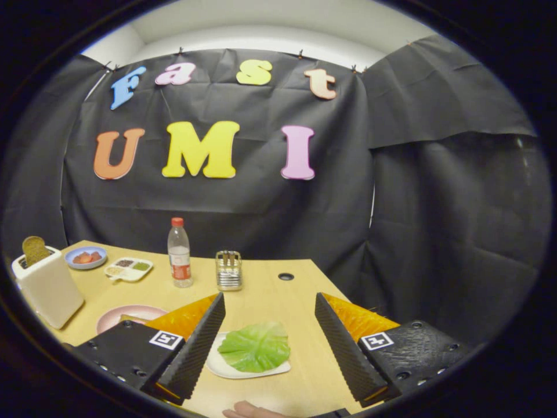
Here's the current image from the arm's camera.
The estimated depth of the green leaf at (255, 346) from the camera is 0.256 m.
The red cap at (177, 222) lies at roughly 0.446 m from the camera.
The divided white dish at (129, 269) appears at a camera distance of 0.445 m.
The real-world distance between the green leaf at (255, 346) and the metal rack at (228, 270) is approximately 0.280 m.
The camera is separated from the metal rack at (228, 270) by 0.501 m.
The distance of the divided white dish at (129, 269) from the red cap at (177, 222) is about 0.305 m.
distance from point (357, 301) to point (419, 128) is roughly 1.071 m
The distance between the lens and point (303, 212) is 0.921 m.
